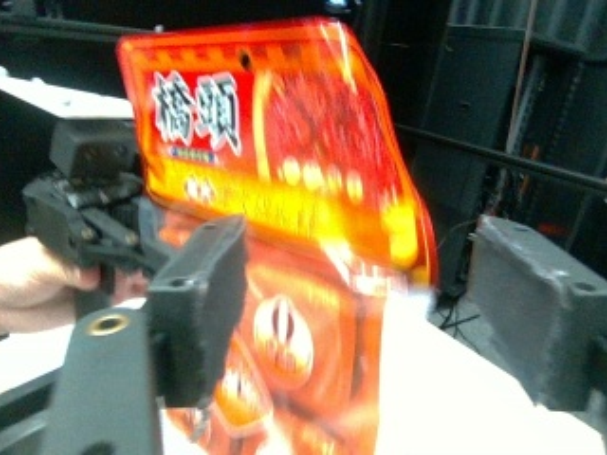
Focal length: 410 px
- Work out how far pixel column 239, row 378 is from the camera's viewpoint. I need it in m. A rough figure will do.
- ~0.21 metres.
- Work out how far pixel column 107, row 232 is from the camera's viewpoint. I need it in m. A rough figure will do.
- ~0.23 metres.
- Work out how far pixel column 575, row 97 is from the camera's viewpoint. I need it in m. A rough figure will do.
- ~1.74 metres.
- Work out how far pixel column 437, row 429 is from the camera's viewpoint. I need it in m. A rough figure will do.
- ~0.46 metres.
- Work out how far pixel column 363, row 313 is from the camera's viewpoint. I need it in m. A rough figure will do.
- ~0.17 metres.
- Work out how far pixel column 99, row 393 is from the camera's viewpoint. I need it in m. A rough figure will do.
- ~0.05 metres.
